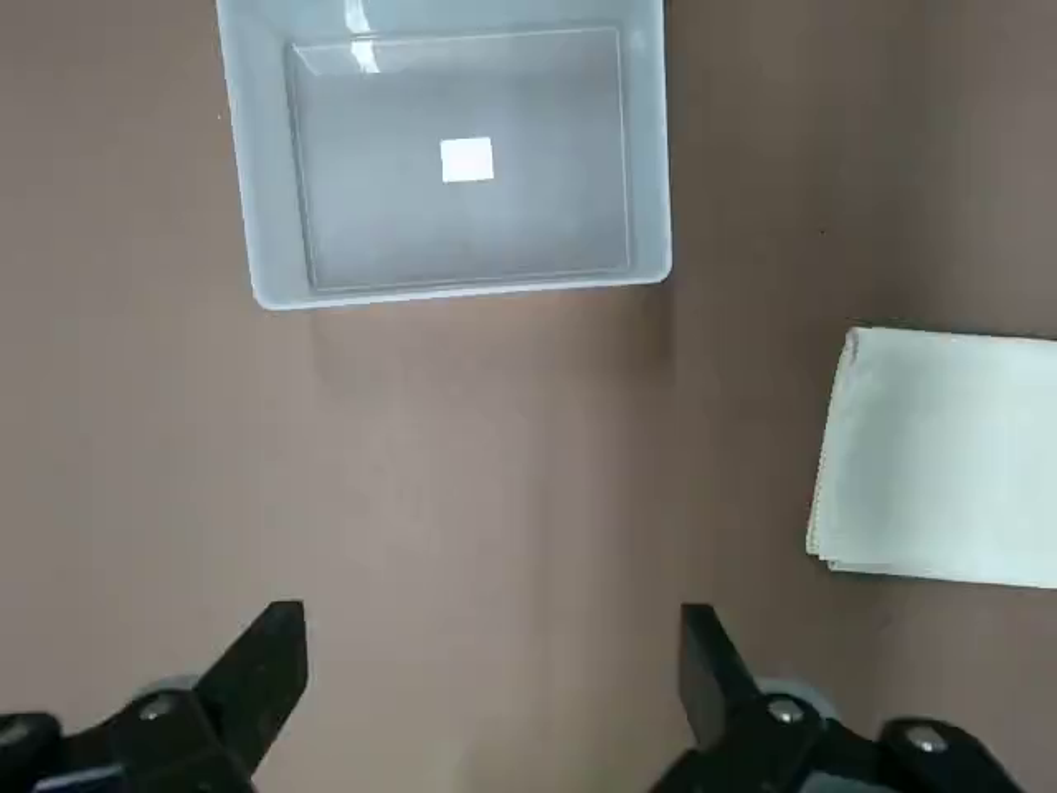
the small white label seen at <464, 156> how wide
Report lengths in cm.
Somewhere near 4.4 cm.
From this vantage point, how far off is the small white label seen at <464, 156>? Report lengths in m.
Estimated at 0.573 m.
